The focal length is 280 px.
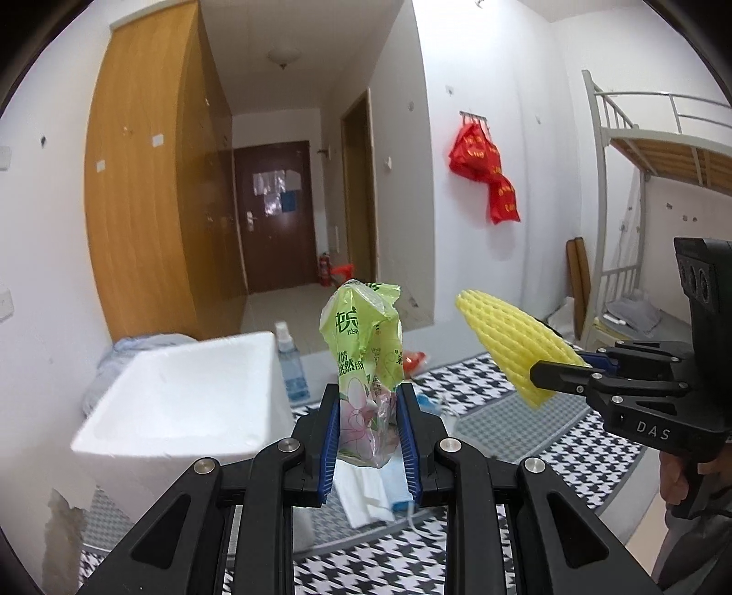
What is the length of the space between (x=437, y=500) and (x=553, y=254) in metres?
2.283

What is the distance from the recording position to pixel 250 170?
3.097m

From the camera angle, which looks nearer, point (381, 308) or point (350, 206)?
point (381, 308)

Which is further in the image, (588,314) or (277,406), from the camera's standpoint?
(588,314)

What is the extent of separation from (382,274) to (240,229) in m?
2.280

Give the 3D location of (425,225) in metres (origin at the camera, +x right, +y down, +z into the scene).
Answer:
(0.313, -0.510, 1.470)

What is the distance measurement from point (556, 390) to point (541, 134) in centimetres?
215.8

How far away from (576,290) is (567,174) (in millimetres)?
958

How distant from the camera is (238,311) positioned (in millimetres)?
2623

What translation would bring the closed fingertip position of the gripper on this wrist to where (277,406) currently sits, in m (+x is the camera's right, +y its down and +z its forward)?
(-0.074, 0.037, 0.082)

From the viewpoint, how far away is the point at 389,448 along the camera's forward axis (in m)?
0.113

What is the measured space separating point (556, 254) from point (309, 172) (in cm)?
312.1

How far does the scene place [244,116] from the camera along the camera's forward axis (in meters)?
2.784

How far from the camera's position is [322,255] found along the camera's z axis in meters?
3.747

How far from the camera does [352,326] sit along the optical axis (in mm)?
113

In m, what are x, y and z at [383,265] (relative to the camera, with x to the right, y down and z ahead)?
(0.118, -0.408, 2.144)

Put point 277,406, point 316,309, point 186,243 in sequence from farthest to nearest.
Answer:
point 316,309 > point 186,243 > point 277,406

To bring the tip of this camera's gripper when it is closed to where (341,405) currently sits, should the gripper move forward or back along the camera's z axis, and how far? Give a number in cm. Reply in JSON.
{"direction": "back", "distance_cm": 2.7}

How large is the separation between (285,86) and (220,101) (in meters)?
0.797

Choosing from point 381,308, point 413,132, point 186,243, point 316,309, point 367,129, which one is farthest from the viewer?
point 316,309

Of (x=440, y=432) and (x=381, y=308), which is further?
(x=381, y=308)

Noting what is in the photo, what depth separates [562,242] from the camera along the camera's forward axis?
70.64 inches

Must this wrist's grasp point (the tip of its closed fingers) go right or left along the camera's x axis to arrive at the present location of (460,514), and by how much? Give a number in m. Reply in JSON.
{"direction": "right", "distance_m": 0.023}

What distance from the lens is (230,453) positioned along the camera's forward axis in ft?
0.440

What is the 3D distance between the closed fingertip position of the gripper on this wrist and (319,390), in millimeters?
341

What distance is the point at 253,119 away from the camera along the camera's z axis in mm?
2846

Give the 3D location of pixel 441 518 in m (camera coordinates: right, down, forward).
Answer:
(0.075, 0.203, 0.227)
